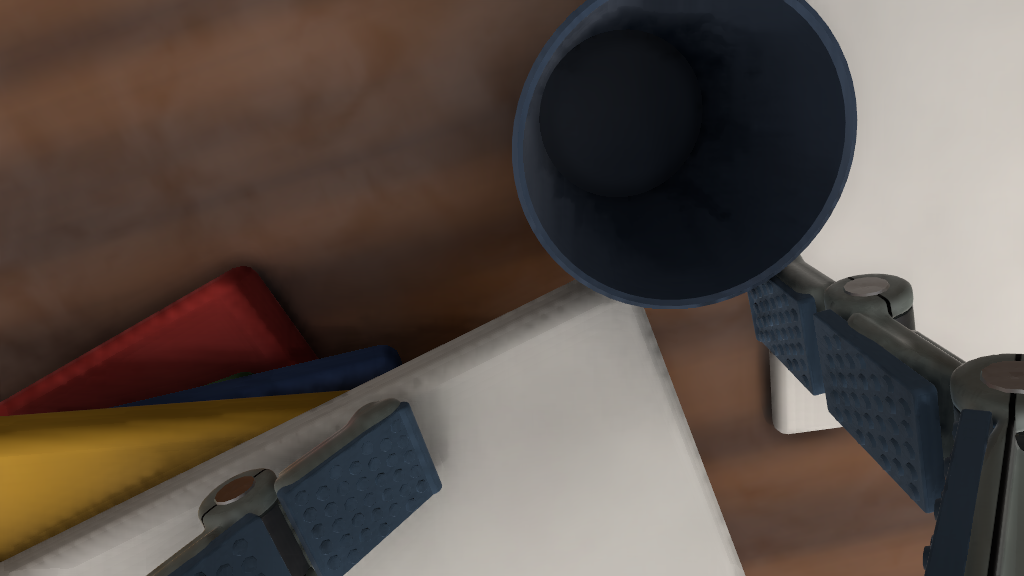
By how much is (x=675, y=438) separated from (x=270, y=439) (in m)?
0.106

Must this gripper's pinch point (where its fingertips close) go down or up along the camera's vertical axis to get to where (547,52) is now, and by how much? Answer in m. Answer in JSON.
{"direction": "up", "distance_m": 0.067}

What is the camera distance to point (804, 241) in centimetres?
13.3

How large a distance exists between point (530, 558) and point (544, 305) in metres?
0.070

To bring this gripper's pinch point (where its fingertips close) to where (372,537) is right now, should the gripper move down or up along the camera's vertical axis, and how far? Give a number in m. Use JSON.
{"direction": "down", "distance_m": 0.033}

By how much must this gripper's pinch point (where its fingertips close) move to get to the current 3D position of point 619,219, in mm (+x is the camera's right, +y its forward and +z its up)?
(28, 24, 43)

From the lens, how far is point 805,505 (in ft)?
0.888

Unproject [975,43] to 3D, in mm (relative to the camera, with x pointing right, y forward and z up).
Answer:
(146, 201, 77)

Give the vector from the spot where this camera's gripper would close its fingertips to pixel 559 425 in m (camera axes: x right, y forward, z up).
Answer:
(0.008, -0.004, -0.014)

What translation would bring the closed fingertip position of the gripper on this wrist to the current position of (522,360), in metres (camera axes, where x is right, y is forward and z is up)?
(-0.002, -0.011, 0.004)

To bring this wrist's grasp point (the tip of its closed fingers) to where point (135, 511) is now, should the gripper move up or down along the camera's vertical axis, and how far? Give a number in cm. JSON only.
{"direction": "down", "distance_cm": 3.1}

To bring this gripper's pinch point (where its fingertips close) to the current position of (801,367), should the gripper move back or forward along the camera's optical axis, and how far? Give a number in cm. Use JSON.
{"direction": "back", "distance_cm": 2.7}

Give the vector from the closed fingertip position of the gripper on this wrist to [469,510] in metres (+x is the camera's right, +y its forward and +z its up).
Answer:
(-0.015, -0.005, -0.036)

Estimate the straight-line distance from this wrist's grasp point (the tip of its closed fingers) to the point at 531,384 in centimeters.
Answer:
0.9

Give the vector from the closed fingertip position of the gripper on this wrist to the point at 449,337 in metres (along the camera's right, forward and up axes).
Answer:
(-0.029, 0.078, 0.003)

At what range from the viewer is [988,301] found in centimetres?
22.9

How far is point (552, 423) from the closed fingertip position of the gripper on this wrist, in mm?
15

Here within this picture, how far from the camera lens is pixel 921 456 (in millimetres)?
102

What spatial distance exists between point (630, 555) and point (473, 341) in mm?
78

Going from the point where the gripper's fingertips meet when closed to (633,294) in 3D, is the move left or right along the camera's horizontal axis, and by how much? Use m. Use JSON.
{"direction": "right", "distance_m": 0.022}
